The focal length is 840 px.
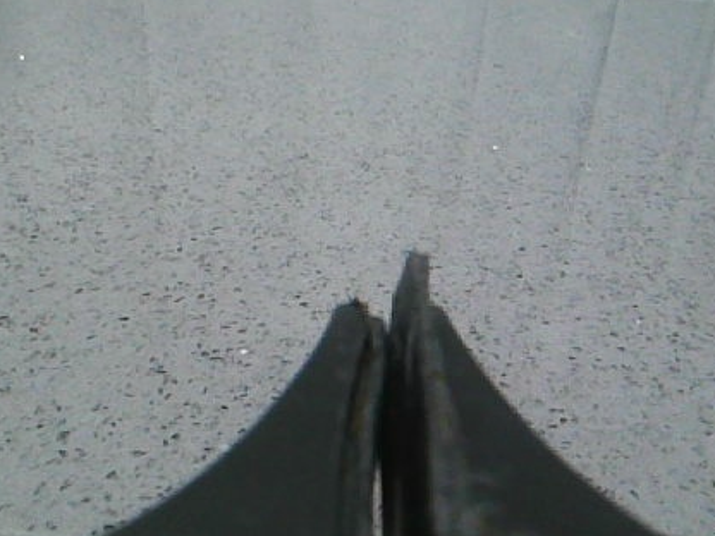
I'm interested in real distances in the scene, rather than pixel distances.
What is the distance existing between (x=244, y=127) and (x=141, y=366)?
0.179 m

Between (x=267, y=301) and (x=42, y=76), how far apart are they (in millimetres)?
233

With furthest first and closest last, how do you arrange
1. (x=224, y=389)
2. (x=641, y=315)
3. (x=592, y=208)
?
(x=592, y=208)
(x=641, y=315)
(x=224, y=389)

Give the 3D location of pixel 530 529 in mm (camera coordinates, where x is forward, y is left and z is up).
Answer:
(68, -13, -20)

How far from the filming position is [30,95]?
0.409 meters

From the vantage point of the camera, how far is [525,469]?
78 mm

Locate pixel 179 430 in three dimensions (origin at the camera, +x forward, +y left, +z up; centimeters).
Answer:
(22.3, 4.5, -4.1)

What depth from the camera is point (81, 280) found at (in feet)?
0.913

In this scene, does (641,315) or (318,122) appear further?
(318,122)

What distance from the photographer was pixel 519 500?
2.85 inches

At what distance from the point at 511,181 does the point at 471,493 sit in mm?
305

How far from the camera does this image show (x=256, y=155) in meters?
0.371

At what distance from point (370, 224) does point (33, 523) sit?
0.164 meters

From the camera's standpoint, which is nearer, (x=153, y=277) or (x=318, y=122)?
(x=153, y=277)

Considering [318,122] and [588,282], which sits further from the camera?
[318,122]

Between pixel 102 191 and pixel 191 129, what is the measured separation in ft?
0.235

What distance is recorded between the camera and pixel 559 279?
299 millimetres

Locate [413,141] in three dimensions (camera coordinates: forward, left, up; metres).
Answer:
(0.398, -0.027, 0.060)

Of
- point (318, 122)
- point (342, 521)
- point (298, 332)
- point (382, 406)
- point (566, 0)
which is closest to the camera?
point (342, 521)

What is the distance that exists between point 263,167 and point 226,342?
0.122 meters

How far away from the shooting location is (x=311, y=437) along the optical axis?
0.083 meters

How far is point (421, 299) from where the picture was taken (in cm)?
11.6

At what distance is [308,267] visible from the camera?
11.57 inches
